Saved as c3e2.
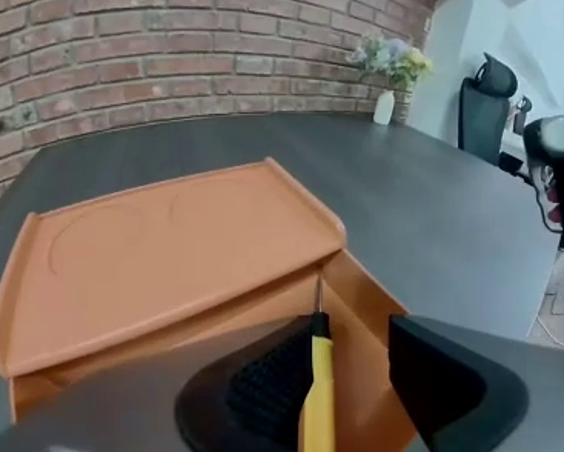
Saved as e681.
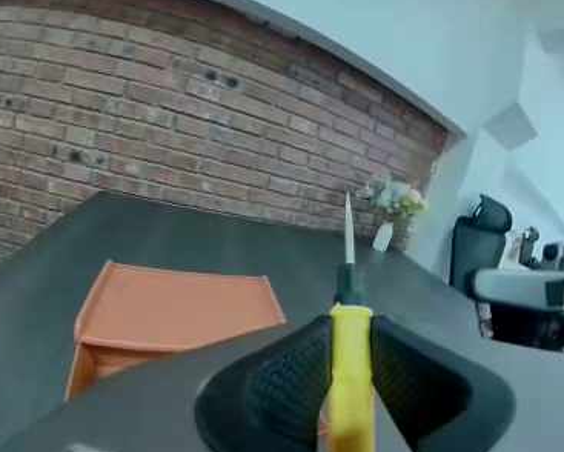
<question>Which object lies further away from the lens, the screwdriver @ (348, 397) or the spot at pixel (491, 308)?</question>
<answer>The spot at pixel (491, 308) is the farther one.</answer>
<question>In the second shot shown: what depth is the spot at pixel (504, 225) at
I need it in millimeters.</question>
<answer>Somewhere near 853 mm.</answer>
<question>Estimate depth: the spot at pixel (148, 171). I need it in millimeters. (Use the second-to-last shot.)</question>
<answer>386 mm, roughly.</answer>
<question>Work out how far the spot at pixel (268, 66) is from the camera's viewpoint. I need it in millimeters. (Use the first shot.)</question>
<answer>605 mm or so.</answer>
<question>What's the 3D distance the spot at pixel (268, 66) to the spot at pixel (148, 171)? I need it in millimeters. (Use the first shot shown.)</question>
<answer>They're about 462 mm apart.</answer>
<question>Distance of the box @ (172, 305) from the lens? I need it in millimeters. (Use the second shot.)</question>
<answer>It's roughly 287 mm from the lens.</answer>
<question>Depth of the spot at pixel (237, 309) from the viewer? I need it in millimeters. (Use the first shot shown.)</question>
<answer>It's roughly 180 mm from the lens.</answer>
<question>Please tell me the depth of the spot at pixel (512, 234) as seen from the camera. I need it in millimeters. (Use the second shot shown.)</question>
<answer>Around 1497 mm.</answer>
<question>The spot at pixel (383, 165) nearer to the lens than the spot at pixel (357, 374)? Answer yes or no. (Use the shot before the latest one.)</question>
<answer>no</answer>
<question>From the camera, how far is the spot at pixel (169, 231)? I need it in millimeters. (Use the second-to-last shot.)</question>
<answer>Looks like 174 mm.</answer>
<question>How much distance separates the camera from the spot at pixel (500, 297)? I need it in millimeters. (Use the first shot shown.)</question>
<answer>Depth: 186 mm.</answer>
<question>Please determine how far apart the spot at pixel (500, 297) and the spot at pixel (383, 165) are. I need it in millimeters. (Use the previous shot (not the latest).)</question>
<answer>Around 337 mm.</answer>
